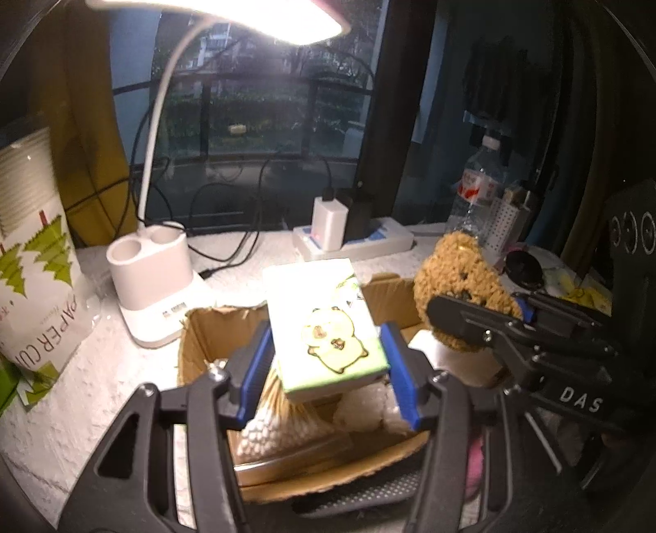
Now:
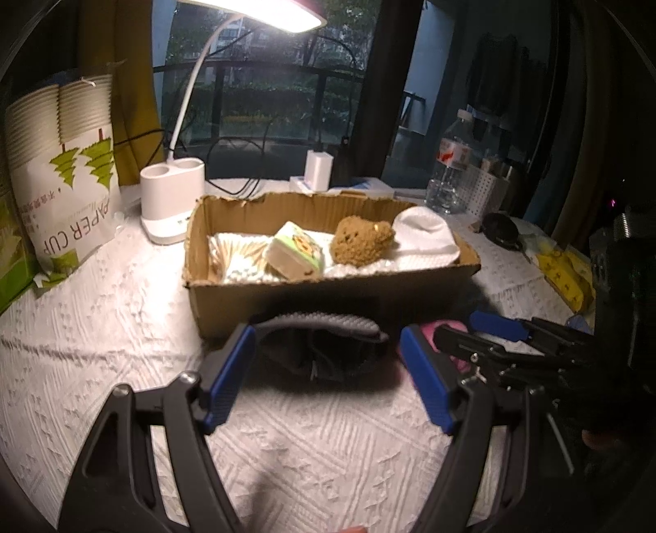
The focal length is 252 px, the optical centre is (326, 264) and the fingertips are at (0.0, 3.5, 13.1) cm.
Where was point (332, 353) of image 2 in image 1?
[381, 508]
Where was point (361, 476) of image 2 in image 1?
out of view
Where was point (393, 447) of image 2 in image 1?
out of view
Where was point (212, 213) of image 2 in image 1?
[205, 327]
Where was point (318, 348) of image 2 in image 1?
[367, 509]
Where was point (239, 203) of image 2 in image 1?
[239, 314]
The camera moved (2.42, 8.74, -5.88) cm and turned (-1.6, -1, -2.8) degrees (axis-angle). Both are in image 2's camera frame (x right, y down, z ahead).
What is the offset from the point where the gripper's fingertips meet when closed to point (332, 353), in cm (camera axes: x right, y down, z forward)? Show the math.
Same point in image 1: (381, 508)
Lens distortion: too large to triangulate
Depth ≈ 16.1 cm
Right of the camera ≈ 0.4 cm
Down from the camera ≈ 6.0 cm
Offset = (right, down, depth) - fingertips = (0.4, 6.0, 16.1) - (0.0, 3.5, 13.1) = (0.4, 2.5, 3.0) cm
Between the fingers? no
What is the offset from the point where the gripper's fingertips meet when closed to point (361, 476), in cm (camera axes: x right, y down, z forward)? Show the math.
Same point in image 1: out of view, so can't triangulate
Depth ≈ 11.4 cm
Right of the camera ≈ 2.2 cm
Down from the camera ≈ 13.2 cm
Offset = (right, down, depth) - fingertips = (2.2, 13.2, 11.4) - (0.0, 3.5, 13.1) = (2.2, 9.7, -1.7) cm
Between the fingers? no
